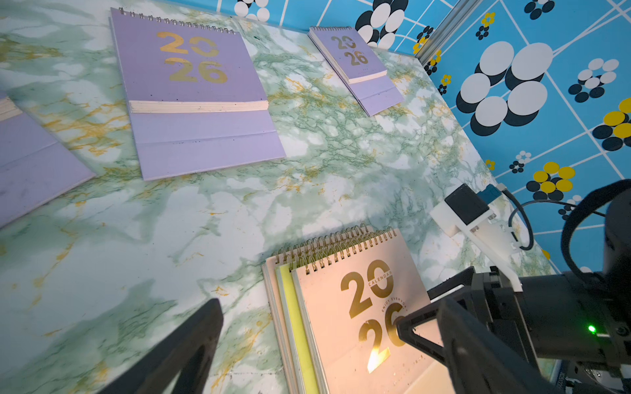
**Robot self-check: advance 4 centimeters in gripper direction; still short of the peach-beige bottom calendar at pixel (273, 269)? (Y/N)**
Y

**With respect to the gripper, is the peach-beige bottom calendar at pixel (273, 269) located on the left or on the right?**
left

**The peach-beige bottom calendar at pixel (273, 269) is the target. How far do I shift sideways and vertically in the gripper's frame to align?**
left: 5.2 centimeters, down: 8.3 centimeters

